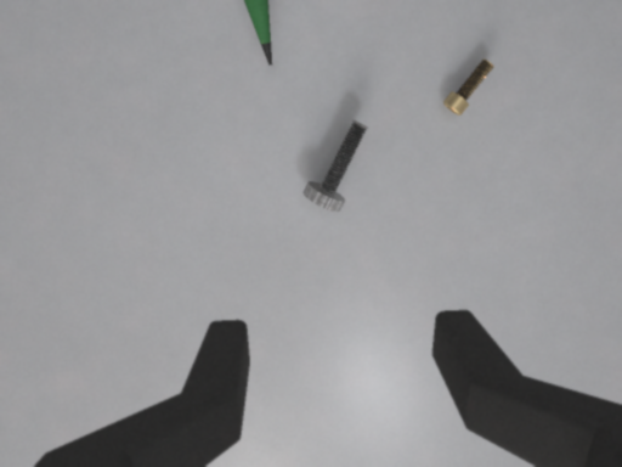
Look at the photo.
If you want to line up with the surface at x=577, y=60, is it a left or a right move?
right
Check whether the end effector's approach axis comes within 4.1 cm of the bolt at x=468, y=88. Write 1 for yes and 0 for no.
0
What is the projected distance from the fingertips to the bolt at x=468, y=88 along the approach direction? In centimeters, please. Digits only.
16.2
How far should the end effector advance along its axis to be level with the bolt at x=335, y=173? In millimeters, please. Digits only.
155
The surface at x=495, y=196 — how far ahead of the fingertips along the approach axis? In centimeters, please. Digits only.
16.9
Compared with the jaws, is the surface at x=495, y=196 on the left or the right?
right
